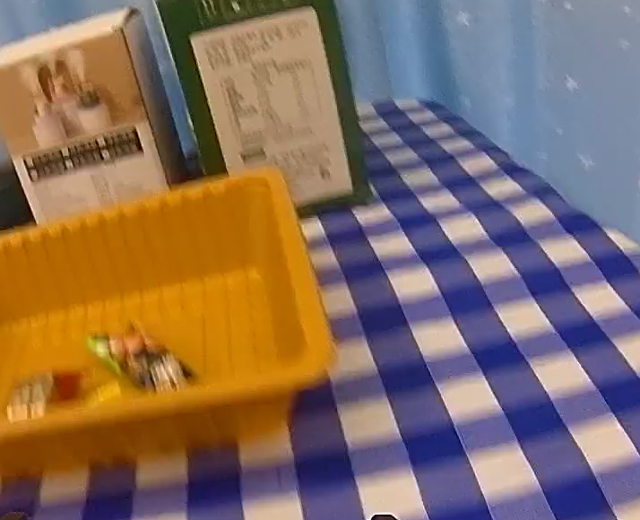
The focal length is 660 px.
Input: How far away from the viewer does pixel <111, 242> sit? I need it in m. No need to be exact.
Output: About 0.45 m.
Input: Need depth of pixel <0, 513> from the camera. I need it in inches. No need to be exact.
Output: Maybe 12 in.
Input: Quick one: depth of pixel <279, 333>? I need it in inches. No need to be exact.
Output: That's 16 in.
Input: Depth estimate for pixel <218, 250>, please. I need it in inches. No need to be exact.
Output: That's 18 in.
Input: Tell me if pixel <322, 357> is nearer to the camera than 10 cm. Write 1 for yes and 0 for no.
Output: 0
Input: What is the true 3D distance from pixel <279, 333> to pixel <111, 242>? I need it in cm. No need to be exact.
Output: The distance is about 15 cm.
